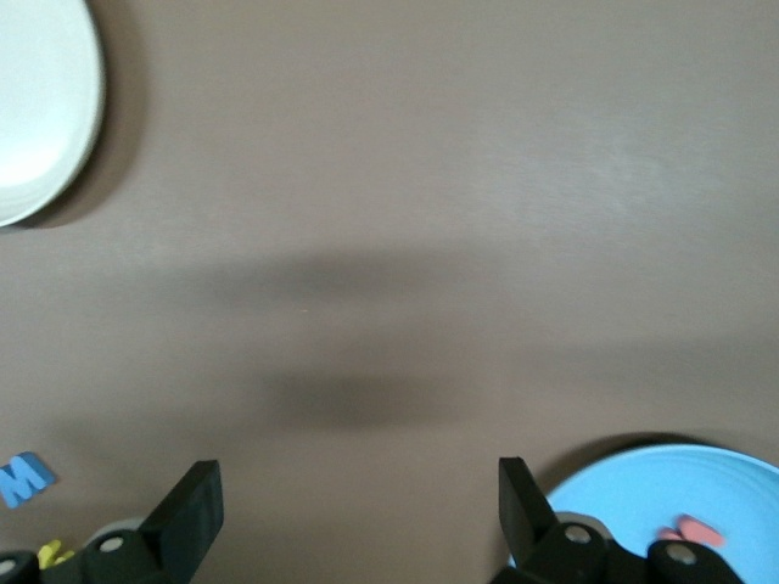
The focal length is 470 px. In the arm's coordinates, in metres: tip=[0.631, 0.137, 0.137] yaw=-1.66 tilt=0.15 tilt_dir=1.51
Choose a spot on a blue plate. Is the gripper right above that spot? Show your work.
Blue plate: at (639, 489)
Spot straight below the gripper: (405, 360)
Error right in the picture ≈ 0.145 m
Error up in the picture ≈ -0.077 m
Picture right, in the arm's axes = (cos(yaw), sin(yaw)) = (cos(-1.66), sin(-1.66)) = (-0.089, -0.996)
Picture up, in the arm's axes = (-sin(yaw), cos(yaw)) = (0.996, -0.089)
Move = error right · picture right + error up · picture up = 0.145 · (-0.089, -0.996) + (-0.077) · (0.996, -0.089) = (-0.090, -0.138) m
Goal = tip + move = (0.631, 0.137) + (-0.090, -0.138) = (0.541, -0.001) m
Distance to move = √((-0.090)² + (-0.138)²) = 0.165 m
Lined up (within 0.02 m)? 0.165 ≥ 0.02, so no
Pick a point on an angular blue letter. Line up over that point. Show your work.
Angular blue letter: at (26, 477)
Spot straight below the gripper: (405, 360)
Error right in the picture ≈ -0.281 m
Error up in the picture ≈ -0.093 m
Picture right, in the arm's axes = (cos(yaw), sin(yaw)) = (cos(-1.66), sin(-1.66)) = (-0.089, -0.996)
Picture up, in the arm's axes = (-sin(yaw), cos(yaw)) = (0.996, -0.089)
Move = error right · picture right + error up · picture up = -0.281 · (-0.089, -0.996) + (-0.093) · (0.996, -0.089) = (-0.068, 0.288) m
Goal = tip + move = (0.631, 0.137) + (-0.068, 0.288) = (0.563, 0.425) m
Distance to move = √((-0.068)² + 0.288²) = 0.296 m
Lined up to begin with (within 0.02 m)? 0.296 ≥ 0.02, so no
